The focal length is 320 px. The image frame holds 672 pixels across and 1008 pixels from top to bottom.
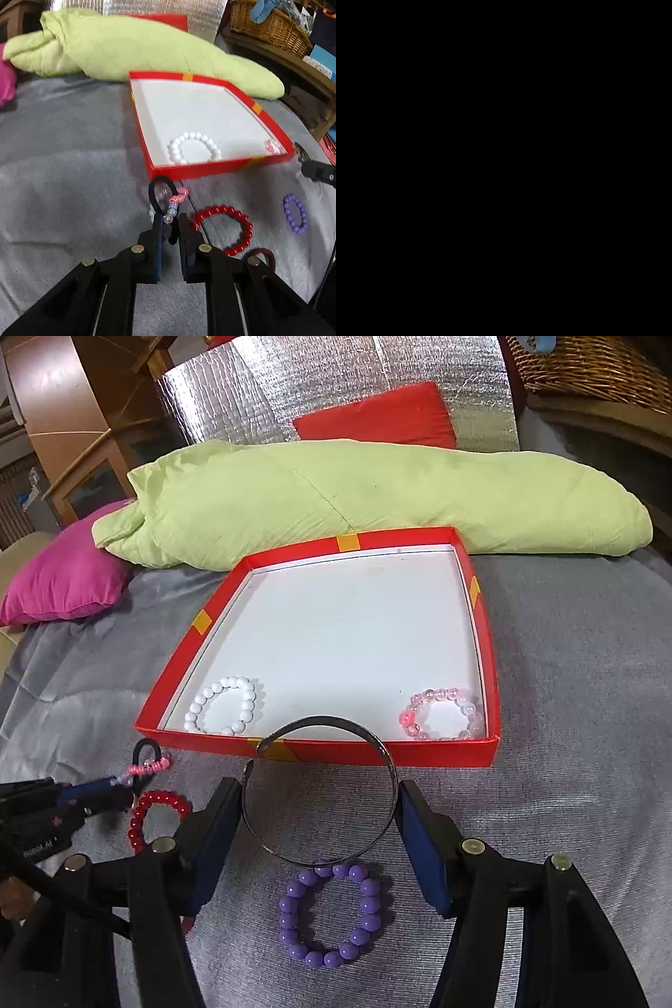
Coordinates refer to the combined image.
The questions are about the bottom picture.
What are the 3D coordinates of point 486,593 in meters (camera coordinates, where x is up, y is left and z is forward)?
(0.074, -0.139, 0.265)

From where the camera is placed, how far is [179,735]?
20.3cm

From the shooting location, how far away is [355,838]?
151mm

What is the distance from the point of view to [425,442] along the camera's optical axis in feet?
1.992

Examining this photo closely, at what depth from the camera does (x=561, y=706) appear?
17.1 centimetres

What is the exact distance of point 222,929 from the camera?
4.90 inches

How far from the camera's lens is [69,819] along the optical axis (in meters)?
0.129

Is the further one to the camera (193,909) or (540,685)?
(540,685)

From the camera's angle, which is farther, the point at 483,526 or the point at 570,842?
the point at 483,526

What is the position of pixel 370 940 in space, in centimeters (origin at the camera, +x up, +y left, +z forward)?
(-12.6, -1.9, 11.0)

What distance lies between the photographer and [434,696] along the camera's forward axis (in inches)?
7.50

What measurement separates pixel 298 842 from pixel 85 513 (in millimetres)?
1203

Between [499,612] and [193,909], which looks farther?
[499,612]

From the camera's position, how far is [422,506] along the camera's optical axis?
0.306 m

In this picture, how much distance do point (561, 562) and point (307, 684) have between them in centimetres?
31.9

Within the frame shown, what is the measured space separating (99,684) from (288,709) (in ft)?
1.007

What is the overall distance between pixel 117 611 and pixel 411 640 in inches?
22.56
